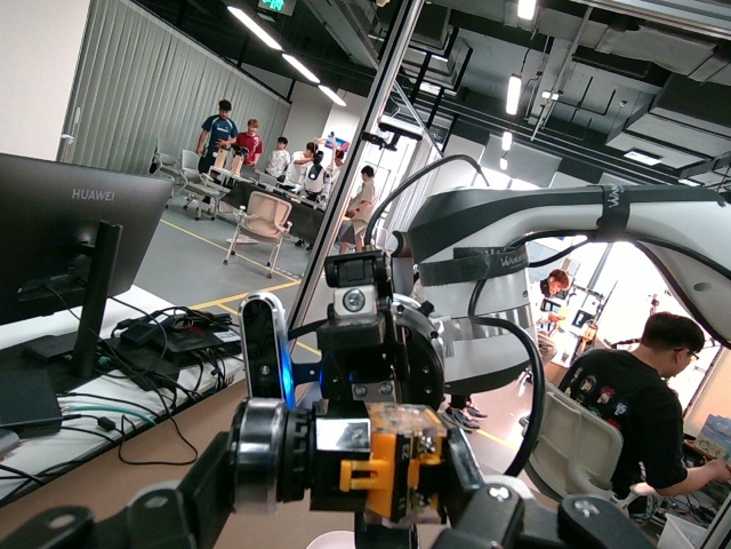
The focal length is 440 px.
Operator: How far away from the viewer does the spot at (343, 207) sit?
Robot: About 117.3 cm
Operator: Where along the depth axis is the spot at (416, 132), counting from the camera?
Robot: About 106.5 cm
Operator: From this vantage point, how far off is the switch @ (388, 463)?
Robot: About 13.0 cm
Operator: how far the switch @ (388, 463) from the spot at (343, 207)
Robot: About 107.4 cm
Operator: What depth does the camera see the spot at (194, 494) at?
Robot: About 11.6 cm
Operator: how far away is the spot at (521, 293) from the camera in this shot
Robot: About 37.7 cm
